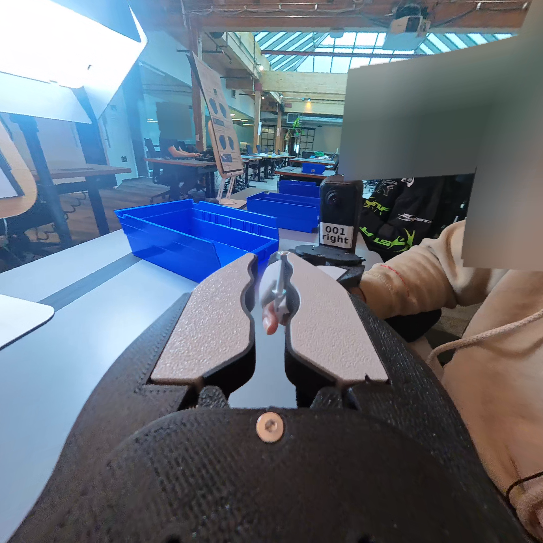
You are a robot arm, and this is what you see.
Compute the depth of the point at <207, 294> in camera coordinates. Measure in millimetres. 94mm
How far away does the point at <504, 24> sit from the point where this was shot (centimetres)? 328.1cm
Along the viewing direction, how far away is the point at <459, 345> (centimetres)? 25.6cm
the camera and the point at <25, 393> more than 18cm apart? yes
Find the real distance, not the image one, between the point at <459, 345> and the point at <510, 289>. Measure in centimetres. 7.8cm
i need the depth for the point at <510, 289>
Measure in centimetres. 24.4cm
